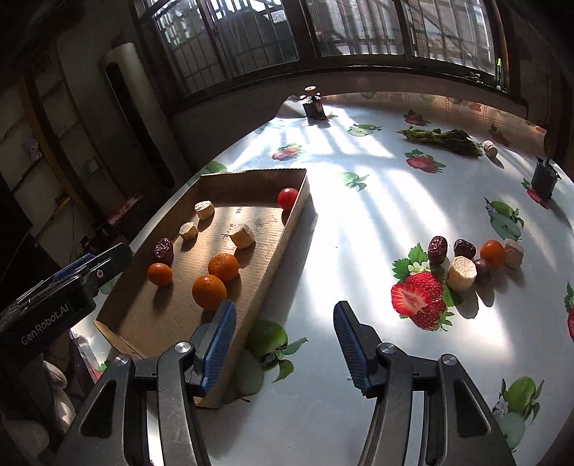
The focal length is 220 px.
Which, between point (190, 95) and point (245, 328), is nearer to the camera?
point (245, 328)

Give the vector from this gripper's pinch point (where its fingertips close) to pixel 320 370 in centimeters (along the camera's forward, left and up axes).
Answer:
(2.6, -2.8, -6.2)

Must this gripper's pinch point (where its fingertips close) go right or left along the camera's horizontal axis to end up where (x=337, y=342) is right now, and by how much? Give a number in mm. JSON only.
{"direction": "right", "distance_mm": 43}

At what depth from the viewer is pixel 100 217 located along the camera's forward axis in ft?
4.613

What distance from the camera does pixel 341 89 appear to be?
1.000 m

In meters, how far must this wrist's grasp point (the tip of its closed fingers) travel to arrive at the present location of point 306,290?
0.084

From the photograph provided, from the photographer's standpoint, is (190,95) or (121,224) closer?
(121,224)

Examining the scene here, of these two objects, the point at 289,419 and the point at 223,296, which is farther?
the point at 223,296

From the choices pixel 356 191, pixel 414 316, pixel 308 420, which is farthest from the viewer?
pixel 356 191

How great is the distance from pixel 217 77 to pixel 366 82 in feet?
4.043

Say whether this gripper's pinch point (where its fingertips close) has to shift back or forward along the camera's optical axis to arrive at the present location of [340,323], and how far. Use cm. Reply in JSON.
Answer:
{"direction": "back", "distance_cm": 2.7}

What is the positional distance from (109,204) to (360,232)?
2038 millimetres

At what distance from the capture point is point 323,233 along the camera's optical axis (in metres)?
0.253

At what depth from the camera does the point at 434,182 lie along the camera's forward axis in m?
0.264

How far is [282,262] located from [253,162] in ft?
0.935

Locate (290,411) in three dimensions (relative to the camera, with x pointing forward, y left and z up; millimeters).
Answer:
(137, -5, -128)

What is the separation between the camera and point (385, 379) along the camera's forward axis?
2.37 inches

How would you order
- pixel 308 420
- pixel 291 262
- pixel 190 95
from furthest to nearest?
1. pixel 190 95
2. pixel 291 262
3. pixel 308 420

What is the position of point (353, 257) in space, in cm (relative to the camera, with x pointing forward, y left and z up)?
(22.1, -7.2, -1.0)

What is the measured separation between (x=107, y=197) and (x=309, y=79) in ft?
5.943

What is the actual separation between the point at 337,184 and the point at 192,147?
1.956m

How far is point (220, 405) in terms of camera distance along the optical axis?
0.149m

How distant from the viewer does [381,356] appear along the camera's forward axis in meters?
0.071

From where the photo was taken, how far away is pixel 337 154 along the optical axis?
14.76 inches

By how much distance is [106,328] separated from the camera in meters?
0.197

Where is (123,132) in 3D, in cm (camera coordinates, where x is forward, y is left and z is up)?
(129.7, 134.3, 96.8)

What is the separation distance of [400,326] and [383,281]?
48 mm
